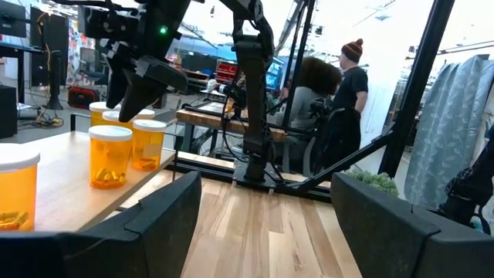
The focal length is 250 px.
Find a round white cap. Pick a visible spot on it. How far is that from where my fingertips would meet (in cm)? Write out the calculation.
Where the fingertips would meet: at (271, 184), depth ~ 11.0 cm
Round white cap: at (151, 126), depth ~ 33.9 cm
Forward = object depth - fingertip depth = 33.9 - 11.0 = 22.9 cm
Right of the fingertips ~ -14.2 cm
Down from the fingertips ~ -3.9 cm
Distance = sqrt(forward**2 + right**2 + down**2) = sqrt(22.9**2 + (-14.2)**2 + (-3.9)**2) = 27.2 cm
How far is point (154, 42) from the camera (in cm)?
30.9
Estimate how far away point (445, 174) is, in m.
2.270
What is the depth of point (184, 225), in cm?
8.5
